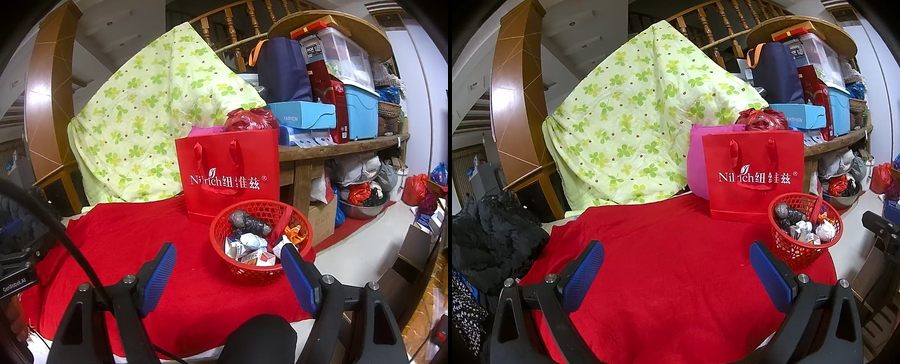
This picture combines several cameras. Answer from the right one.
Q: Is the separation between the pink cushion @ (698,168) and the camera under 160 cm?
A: yes
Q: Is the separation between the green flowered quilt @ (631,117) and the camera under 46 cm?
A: no
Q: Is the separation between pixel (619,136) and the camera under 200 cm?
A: yes
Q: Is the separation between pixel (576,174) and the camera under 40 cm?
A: no
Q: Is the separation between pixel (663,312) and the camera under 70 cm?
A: yes
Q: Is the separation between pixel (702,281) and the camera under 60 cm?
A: yes
